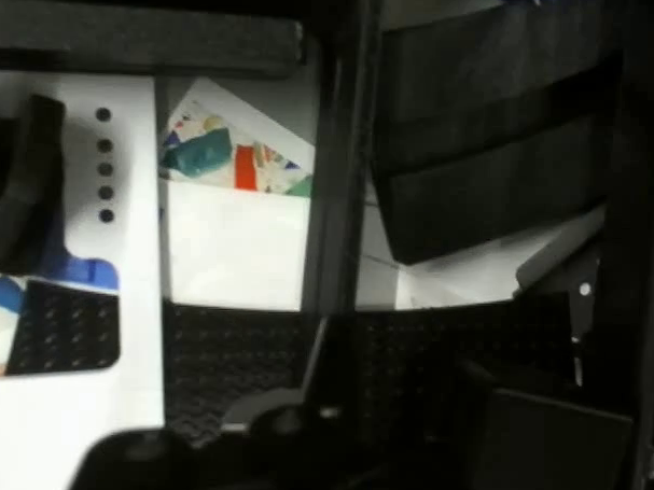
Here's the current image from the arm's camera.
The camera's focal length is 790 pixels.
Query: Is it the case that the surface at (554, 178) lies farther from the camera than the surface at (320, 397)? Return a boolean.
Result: True
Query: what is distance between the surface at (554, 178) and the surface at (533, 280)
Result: 0.035 m.
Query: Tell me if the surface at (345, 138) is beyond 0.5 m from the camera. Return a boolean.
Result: False
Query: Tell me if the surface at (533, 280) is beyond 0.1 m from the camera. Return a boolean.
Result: True
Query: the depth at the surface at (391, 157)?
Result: 0.219 m.
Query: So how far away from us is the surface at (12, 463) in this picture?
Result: 0.211 m.
